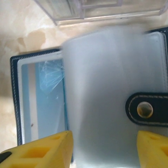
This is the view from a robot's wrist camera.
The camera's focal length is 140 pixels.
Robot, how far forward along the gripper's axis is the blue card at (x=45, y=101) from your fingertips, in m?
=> Looks like 0.033 m.
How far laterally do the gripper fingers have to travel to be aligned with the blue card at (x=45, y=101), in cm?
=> My estimate is 5.2 cm left.
